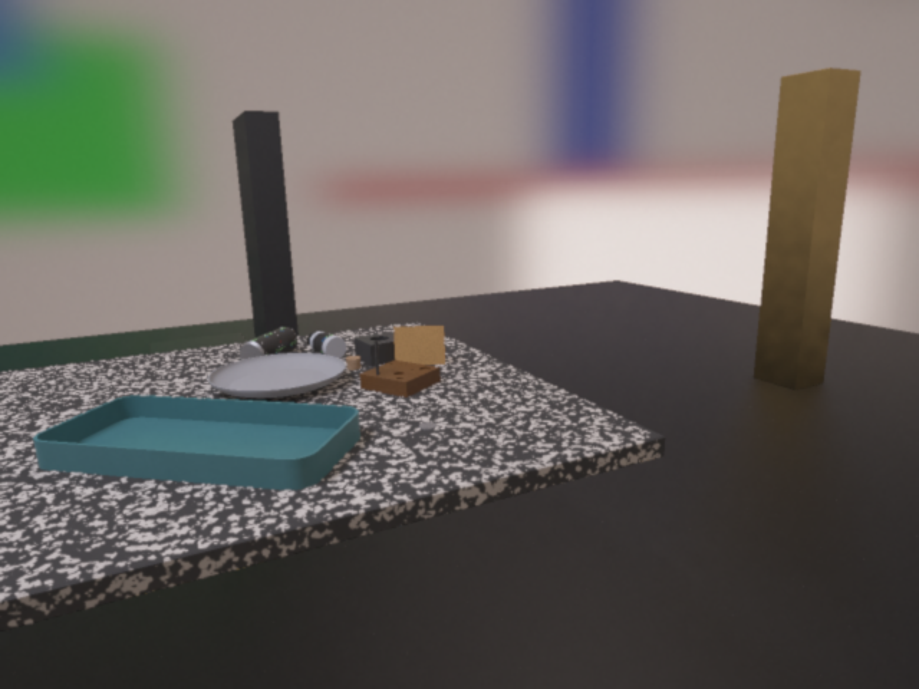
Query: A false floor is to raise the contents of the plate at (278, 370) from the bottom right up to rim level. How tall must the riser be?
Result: 0.02 meters
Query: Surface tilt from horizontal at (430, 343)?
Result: 90°
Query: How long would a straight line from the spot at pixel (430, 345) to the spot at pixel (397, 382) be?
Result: 0.19 meters
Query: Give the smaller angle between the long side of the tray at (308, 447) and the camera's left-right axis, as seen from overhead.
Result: 12°
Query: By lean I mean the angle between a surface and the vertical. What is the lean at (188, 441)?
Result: 90°
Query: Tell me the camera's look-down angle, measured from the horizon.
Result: 14°
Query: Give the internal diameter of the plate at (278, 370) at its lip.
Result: 0.22 meters
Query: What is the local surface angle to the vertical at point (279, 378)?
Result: 90°
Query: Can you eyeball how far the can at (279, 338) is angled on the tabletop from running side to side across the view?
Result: 75°
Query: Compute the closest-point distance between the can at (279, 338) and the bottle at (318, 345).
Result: 0.02 meters
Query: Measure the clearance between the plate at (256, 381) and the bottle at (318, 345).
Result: 0.05 meters
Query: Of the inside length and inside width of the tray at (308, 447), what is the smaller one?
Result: 0.17 meters
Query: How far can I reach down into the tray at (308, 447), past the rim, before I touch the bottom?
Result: 0.03 meters
